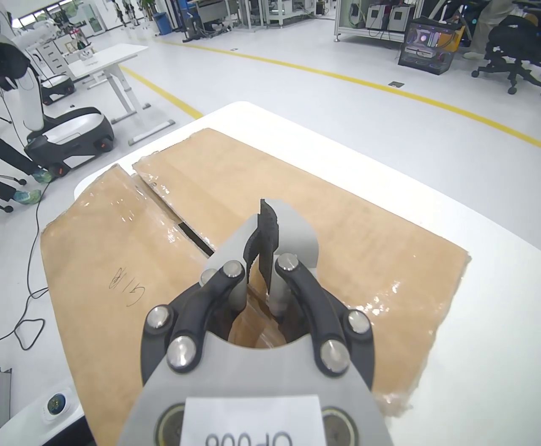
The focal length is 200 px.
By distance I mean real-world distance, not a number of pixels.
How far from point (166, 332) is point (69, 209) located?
0.23m

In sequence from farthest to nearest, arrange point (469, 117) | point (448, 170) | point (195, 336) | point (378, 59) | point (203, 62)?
1. point (203, 62)
2. point (378, 59)
3. point (469, 117)
4. point (448, 170)
5. point (195, 336)

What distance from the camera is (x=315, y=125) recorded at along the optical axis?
5.282ft

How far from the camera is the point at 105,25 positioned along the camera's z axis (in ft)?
15.13

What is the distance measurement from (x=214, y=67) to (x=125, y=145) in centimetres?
184.9

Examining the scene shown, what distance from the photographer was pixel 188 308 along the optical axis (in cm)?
6.9

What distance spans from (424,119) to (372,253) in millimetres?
1926

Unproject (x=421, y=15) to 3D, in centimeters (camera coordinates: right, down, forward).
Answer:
(174.2, -220.0, 192.3)

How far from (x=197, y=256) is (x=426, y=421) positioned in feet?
0.95

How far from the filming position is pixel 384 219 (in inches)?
6.02

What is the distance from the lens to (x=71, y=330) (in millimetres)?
139

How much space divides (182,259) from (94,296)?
7.5 cm

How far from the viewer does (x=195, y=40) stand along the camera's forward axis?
405.1cm

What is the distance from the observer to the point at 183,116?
2.00m

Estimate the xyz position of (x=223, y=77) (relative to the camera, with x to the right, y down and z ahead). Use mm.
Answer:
(-487, -1753, 2502)

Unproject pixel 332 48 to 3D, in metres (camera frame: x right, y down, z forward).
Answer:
(0.970, -2.313, 2.647)

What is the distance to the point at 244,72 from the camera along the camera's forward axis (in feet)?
8.21

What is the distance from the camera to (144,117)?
6.922 ft

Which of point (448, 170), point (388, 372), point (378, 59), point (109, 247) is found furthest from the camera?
point (378, 59)

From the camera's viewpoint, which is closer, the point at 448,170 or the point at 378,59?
the point at 448,170

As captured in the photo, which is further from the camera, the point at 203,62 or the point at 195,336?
the point at 203,62

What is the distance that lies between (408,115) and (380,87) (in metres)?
0.54

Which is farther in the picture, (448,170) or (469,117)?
(469,117)
